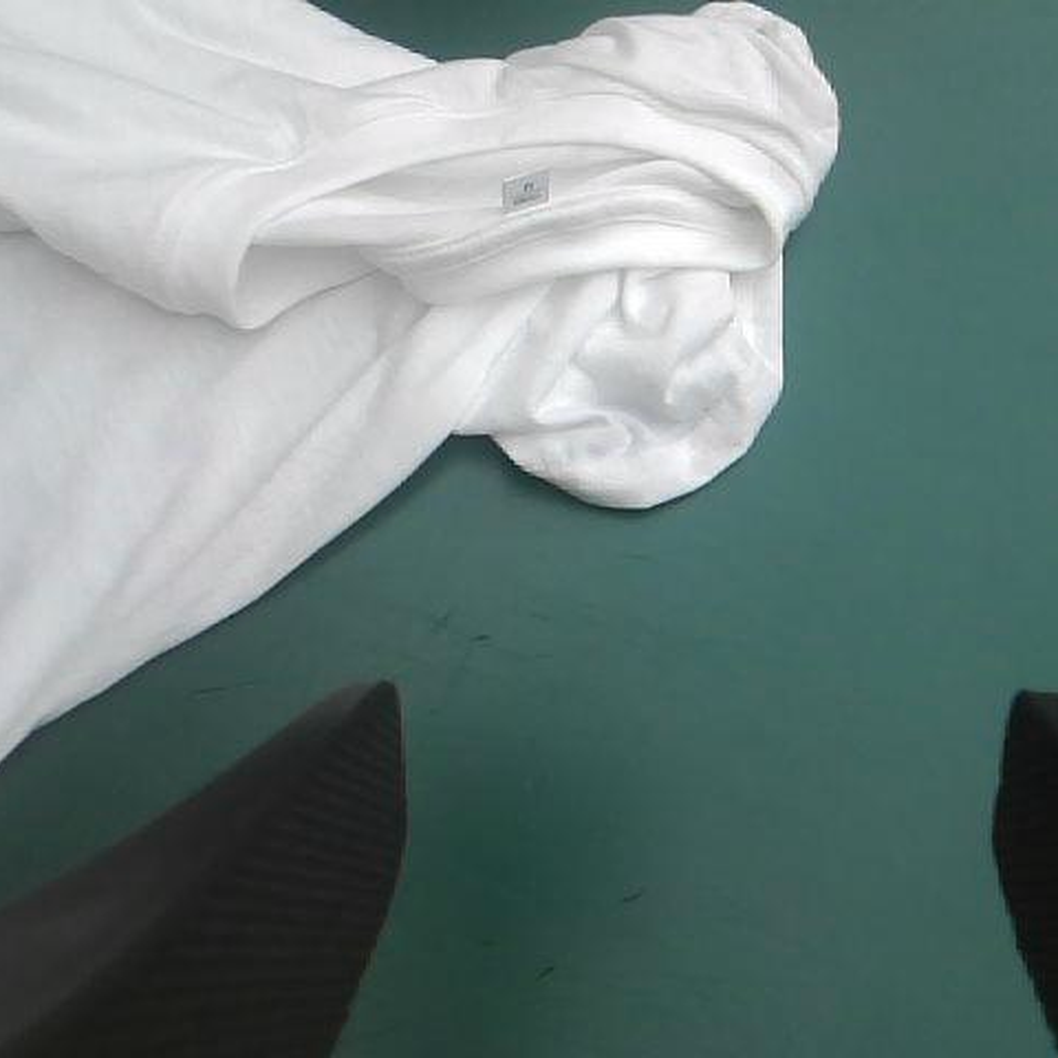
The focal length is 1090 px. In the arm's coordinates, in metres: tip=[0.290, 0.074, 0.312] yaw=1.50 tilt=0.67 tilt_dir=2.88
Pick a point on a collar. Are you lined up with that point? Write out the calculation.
Collar: at (527, 188)
Going straight down, the gripper lands at: (575, 790)
Error right in the picture ≈ -0.028 m
Error up in the picture ≈ 0.189 m
Picture right, in the arm's axes = (cos(yaw), sin(yaw)) = (cos(1.50), sin(1.50)) = (0.071, 0.997)
Picture up, in the arm's axes = (-sin(yaw), cos(yaw)) = (-0.997, 0.071)
Move = error right * picture right + error up * picture up = -0.028 * (0.071, 0.997) + 0.189 * (-0.997, 0.071) = (-0.190, -0.014) m
Target = tip + move = (0.290, 0.074) + (-0.190, -0.014) = (0.100, 0.060) m
Distance to move = sqrt((-0.190)^2 + (-0.014)^2) = 0.191 m
Lined up (within 0.02 m)? 0.191 >= 0.02, so no
